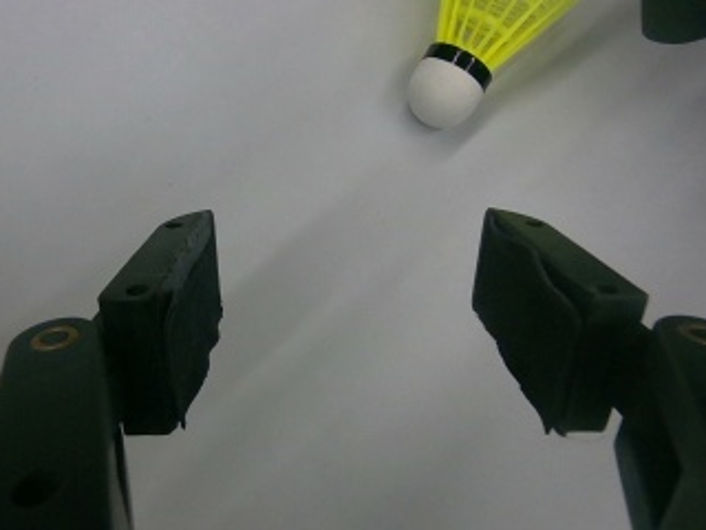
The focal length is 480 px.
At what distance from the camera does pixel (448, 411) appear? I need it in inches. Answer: 7.1in
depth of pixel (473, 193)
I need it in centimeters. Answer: 19.4cm
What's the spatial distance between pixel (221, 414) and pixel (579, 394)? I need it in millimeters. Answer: 123mm
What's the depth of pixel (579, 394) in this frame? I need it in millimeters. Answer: 81mm
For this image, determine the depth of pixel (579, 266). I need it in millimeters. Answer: 84mm
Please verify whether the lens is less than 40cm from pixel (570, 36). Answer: yes
